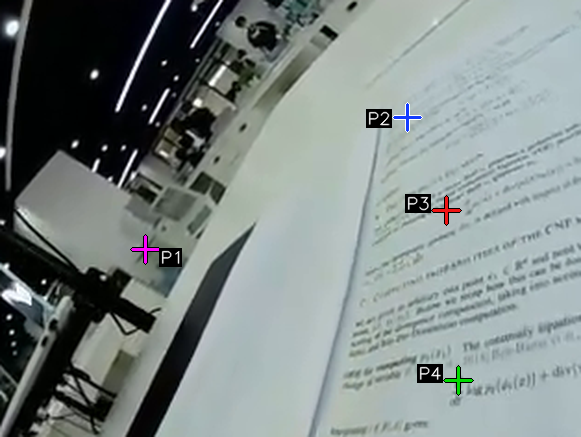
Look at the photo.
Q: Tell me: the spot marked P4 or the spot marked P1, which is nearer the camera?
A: spot marked P4
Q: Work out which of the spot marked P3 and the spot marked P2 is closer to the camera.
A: spot marked P3
